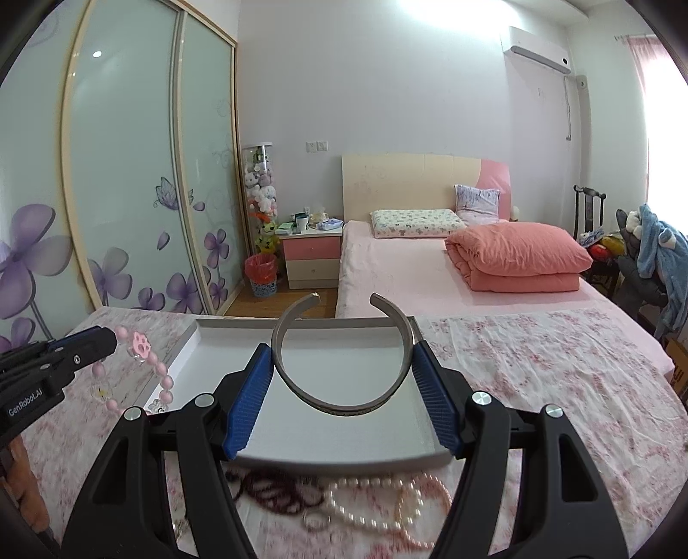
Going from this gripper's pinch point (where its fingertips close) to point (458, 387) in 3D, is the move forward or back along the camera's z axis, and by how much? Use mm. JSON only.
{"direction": "back", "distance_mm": 49}

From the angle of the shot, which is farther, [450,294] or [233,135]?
[233,135]

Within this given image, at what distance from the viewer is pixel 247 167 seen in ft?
6.190

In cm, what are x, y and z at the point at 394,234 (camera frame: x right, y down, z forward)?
(33.9, -29.6, 172.5)

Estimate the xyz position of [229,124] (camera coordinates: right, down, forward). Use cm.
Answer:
(-93.5, -127.7, 177.0)

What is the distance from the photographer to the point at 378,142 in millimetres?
1937

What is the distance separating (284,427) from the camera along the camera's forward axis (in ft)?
0.764

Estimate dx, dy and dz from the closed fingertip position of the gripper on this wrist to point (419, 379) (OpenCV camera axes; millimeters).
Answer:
(32, 7, -24)

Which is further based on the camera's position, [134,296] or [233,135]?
[233,135]

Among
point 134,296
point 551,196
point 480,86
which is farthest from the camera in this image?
point 551,196

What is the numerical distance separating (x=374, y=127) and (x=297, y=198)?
0.877 m

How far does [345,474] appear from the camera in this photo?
0.581ft

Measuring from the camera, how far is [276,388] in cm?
28.2

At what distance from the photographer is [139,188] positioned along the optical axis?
3.122 ft

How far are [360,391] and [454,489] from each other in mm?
151

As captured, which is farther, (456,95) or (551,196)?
(551,196)

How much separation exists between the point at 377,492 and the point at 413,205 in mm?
2115

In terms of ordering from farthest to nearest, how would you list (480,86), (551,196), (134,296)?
(551,196) > (480,86) > (134,296)

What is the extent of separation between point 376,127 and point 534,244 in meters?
1.531

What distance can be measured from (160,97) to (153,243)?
0.830m

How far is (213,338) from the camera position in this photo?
0.359m

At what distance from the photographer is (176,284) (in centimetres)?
130.3

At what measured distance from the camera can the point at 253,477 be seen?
175 mm

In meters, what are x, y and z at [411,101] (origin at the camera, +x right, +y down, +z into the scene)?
(0.560, -1.455, 1.773)

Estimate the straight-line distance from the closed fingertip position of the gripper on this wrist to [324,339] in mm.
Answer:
234

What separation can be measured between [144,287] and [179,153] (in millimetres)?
776

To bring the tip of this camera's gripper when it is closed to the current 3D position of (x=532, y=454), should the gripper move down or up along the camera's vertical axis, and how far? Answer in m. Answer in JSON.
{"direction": "down", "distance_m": 0.018}
